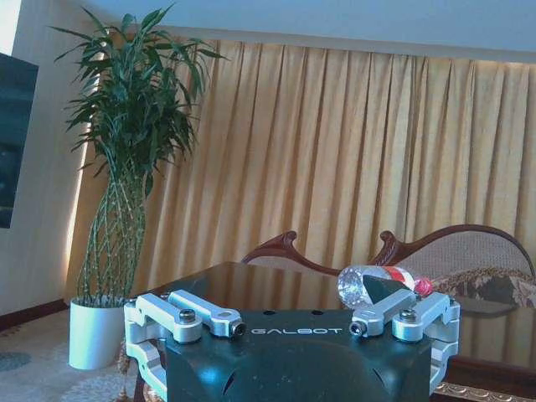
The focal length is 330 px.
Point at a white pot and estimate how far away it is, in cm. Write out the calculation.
Position in the image: (97, 328)
Opposite edges: (95, 369), (97, 308)
Size in the image = √((97 − 95)² + (369 − 308)²) = 61 px
True size ≈ 34.1 cm
Distance = focal length × true size ÷ size in the image = 330 × 34.1 ÷ 61 = 184.5 cm
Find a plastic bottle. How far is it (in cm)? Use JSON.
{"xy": [353, 293], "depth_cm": 47.5}
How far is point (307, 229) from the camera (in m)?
2.489
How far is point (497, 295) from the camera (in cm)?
152.7
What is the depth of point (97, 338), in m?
1.782
